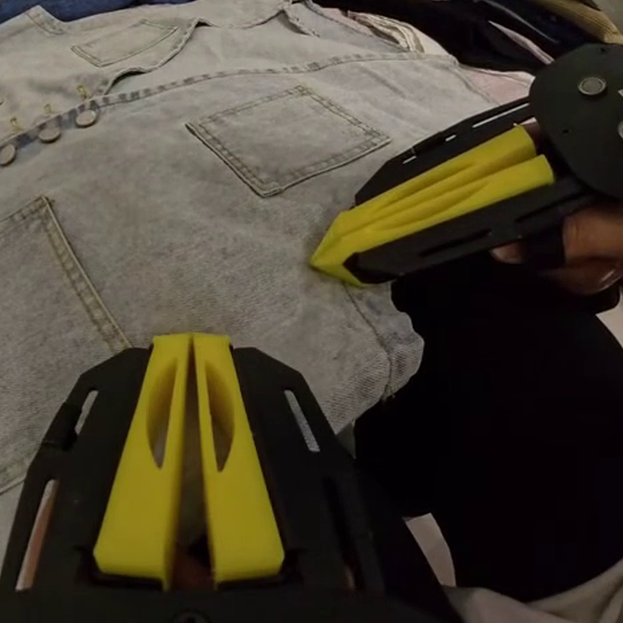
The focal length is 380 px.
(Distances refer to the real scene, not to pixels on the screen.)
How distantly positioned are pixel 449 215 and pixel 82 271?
0.317m

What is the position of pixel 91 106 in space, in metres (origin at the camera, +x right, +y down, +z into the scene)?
(-0.307, -0.321, 0.456)

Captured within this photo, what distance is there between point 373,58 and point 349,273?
1.579 feet

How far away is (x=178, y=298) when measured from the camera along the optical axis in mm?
309

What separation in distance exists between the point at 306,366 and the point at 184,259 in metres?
0.147

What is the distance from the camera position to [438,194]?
300 mm

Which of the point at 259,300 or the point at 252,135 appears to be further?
the point at 252,135

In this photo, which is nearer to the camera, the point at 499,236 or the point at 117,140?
the point at 499,236

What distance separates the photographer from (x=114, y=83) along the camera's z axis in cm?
49.4

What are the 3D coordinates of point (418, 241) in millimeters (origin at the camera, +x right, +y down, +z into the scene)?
(84, -53, 291)

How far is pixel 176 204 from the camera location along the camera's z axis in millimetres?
359

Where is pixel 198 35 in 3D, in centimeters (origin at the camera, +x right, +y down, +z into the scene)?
(-17.7, -53.9, 60.2)

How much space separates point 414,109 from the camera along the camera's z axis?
1.736ft

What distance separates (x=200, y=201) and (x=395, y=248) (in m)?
0.200

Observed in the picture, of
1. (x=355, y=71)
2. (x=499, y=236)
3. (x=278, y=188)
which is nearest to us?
(x=499, y=236)

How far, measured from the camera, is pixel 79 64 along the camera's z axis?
0.541m

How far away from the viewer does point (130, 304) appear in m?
0.296

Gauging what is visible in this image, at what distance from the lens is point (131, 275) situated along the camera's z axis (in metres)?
0.309

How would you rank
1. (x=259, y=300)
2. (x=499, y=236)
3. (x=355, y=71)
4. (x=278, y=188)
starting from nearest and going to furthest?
(x=499, y=236)
(x=259, y=300)
(x=278, y=188)
(x=355, y=71)

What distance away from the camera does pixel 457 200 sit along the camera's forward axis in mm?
290

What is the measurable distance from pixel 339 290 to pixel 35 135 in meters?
0.477

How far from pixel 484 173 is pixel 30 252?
41.5 cm

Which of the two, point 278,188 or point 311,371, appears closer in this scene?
point 311,371
